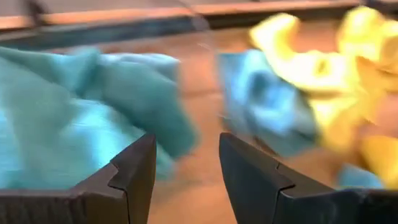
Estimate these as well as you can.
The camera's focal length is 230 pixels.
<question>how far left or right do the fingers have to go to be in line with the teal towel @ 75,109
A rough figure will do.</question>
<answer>89 mm left</answer>
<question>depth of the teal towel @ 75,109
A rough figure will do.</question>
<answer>Approximately 194 mm</answer>
